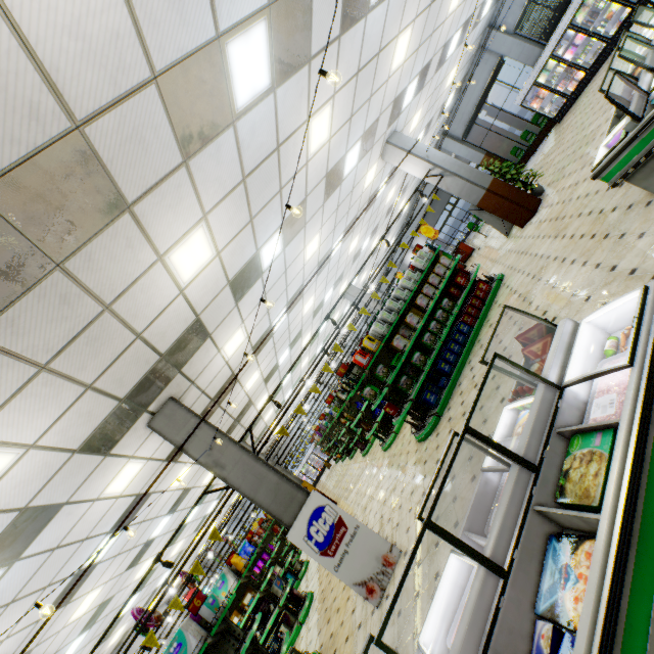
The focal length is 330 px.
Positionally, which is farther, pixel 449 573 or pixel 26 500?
pixel 26 500

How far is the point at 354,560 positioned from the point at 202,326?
4.78 m

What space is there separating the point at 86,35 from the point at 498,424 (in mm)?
4387

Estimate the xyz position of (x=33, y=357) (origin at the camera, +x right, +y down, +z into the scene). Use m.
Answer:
(-3.07, 0.32, 3.42)

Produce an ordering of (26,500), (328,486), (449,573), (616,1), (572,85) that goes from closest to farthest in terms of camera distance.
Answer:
(449,573), (26,500), (616,1), (572,85), (328,486)

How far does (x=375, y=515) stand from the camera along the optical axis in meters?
7.67

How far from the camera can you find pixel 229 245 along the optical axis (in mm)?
5582

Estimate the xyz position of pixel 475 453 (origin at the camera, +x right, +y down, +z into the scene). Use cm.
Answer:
(216, 183, 475)

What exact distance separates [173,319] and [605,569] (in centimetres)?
545

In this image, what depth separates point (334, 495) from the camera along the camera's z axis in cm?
1591

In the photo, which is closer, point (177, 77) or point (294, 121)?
point (177, 77)

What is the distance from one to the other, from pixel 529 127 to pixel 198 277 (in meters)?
19.7

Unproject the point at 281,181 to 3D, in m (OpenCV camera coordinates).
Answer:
(-0.83, -2.66, 5.98)

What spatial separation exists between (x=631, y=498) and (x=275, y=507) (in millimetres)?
5635

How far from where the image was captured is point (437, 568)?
3998 mm

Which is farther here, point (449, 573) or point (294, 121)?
point (294, 121)

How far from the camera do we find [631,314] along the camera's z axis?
86.7 inches

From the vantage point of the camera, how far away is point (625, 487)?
1446 mm

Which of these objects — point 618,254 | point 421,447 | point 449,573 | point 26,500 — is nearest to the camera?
point 449,573

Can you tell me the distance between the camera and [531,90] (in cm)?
1530

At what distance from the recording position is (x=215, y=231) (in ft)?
16.5

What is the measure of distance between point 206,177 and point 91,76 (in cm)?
171

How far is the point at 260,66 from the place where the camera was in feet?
13.3
